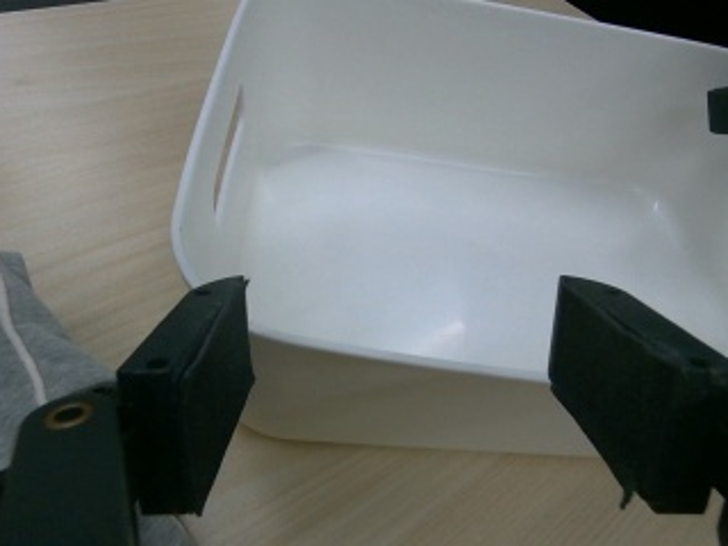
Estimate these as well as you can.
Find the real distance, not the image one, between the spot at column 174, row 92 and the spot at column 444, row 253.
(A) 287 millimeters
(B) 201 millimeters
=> B
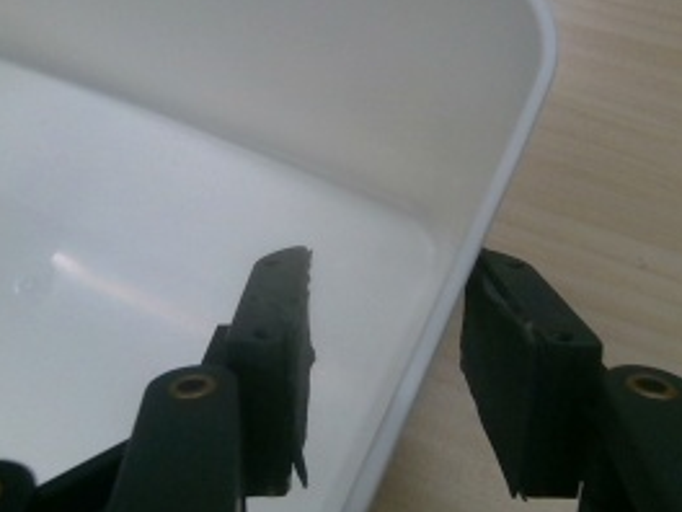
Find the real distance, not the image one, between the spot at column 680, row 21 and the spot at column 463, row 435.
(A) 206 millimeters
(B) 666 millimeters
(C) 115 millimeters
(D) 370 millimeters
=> A
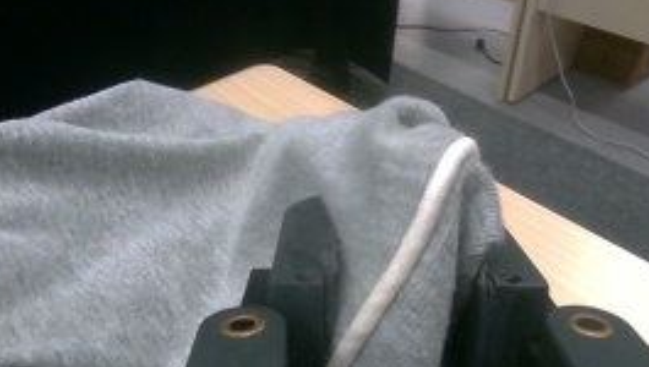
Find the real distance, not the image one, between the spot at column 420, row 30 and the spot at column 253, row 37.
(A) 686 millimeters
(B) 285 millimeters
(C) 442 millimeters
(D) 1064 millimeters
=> D
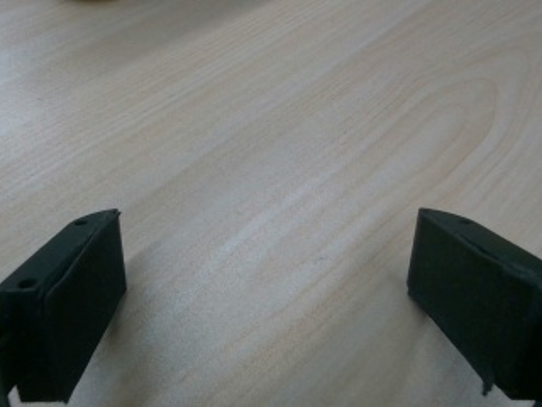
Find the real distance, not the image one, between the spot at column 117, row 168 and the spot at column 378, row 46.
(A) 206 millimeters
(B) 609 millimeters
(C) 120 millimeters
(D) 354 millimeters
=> C
